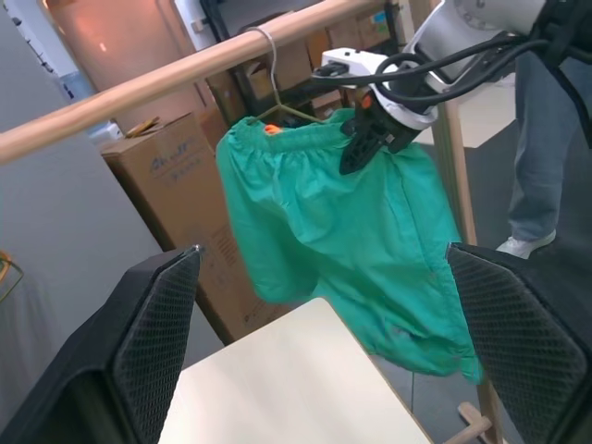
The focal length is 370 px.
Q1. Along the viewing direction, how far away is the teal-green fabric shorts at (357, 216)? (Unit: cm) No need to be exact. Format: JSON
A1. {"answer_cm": 46}

